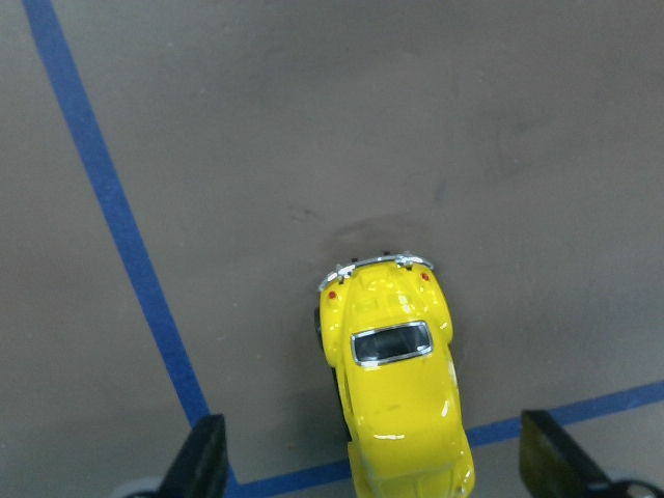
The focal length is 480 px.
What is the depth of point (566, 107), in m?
0.167
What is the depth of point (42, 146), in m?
0.166
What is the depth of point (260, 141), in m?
0.168
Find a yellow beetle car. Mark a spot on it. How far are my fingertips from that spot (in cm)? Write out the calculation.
Where the fingertips would meet: at (369, 422), depth ≈ 16.0 cm
Yellow beetle car: at (384, 322), depth ≈ 15.4 cm
Forward = object depth - fingertip depth = 15.4 - 16.0 = -0.6 cm
Right of the fingertips ≈ 0.4 cm
Down from the fingertips ≈ -3.4 cm
Straight-line distance = sqrt(forward^2 + right^2 + down^2) = sqrt((-0.6)^2 + 0.4^2 + (-3.4)^2) = 3.5 cm
